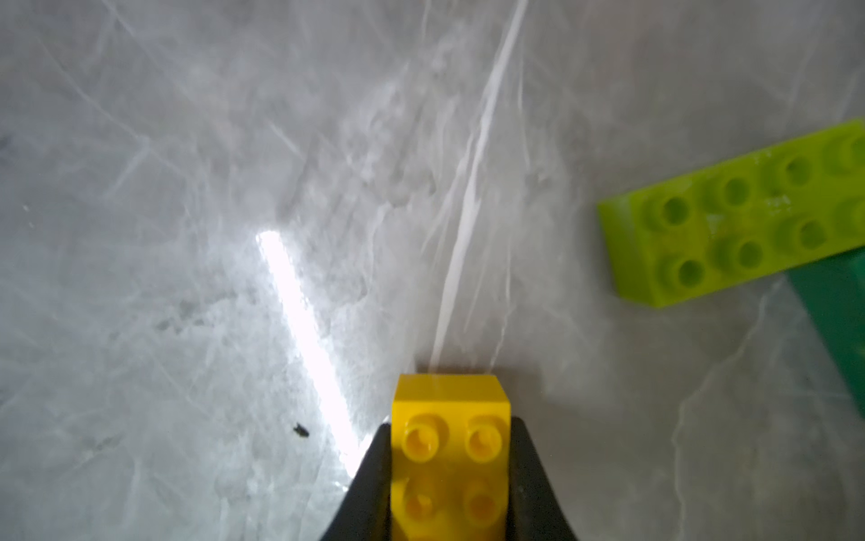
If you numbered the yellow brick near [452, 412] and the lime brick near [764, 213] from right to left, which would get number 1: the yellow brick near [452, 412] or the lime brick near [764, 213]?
the lime brick
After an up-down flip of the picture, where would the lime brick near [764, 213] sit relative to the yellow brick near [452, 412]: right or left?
right
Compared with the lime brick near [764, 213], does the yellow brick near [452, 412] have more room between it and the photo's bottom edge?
no
